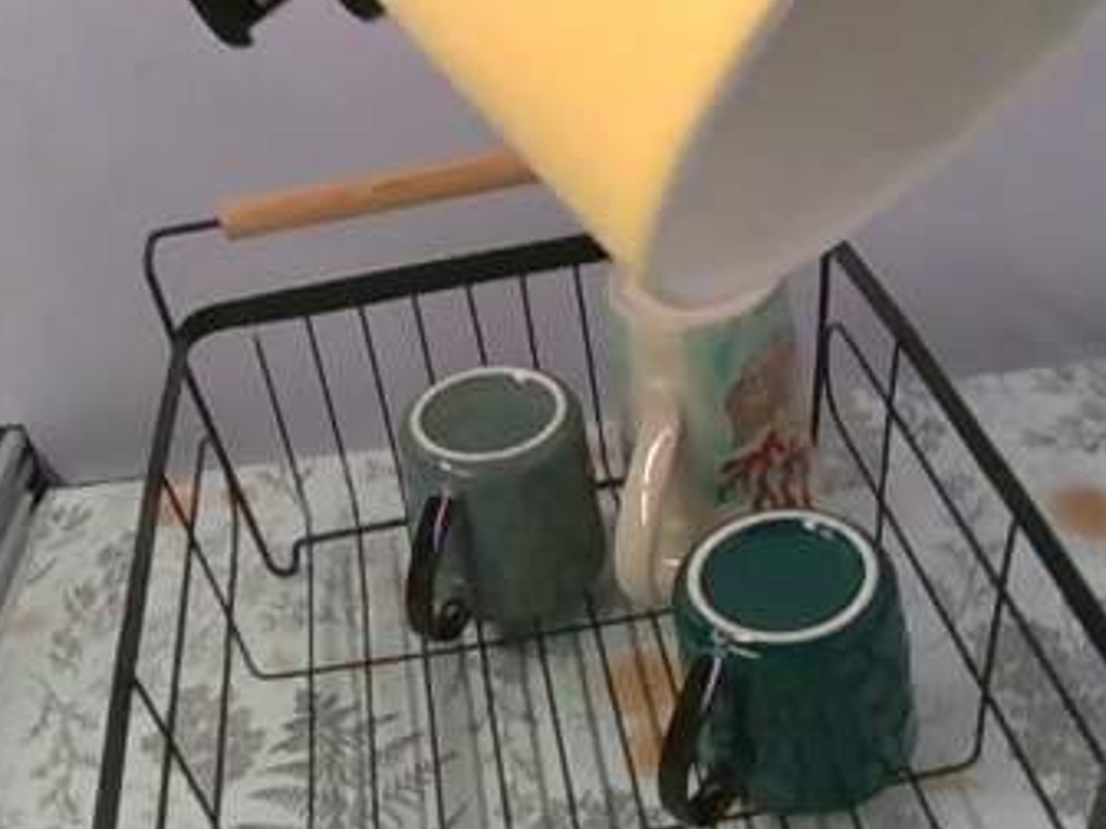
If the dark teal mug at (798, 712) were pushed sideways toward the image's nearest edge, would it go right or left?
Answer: Right.
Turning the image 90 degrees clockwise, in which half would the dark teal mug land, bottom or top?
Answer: Bottom.
